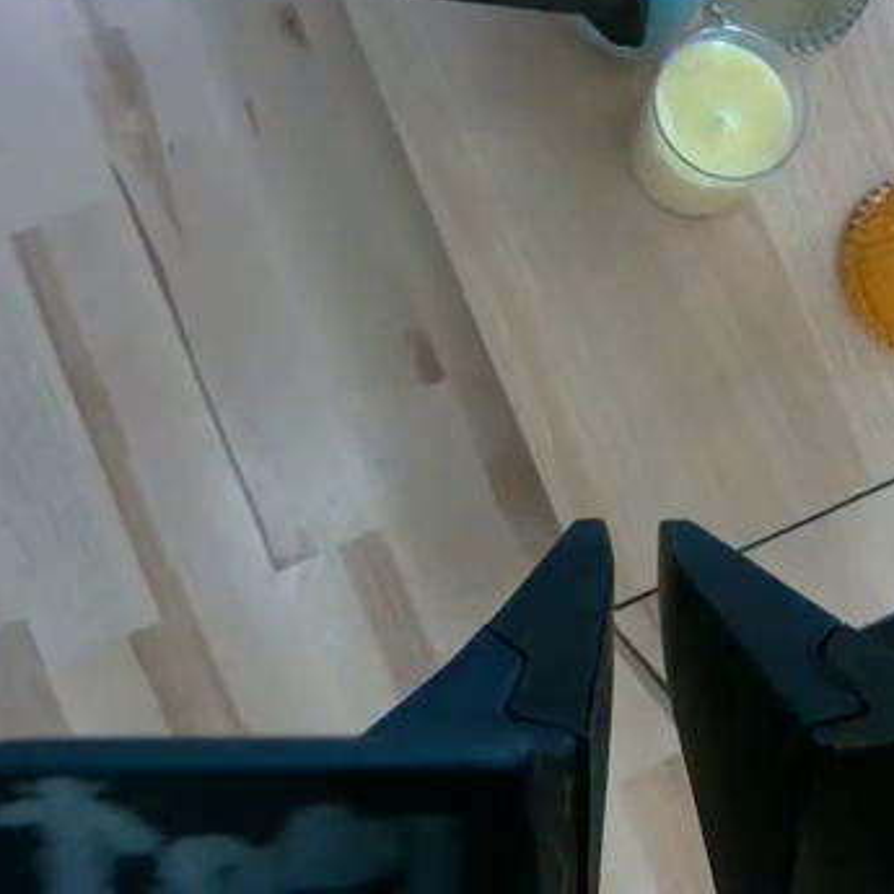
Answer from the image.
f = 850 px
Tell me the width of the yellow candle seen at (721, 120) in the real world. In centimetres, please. 6.0 centimetres.
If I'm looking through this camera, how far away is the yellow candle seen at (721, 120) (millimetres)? 268 millimetres.
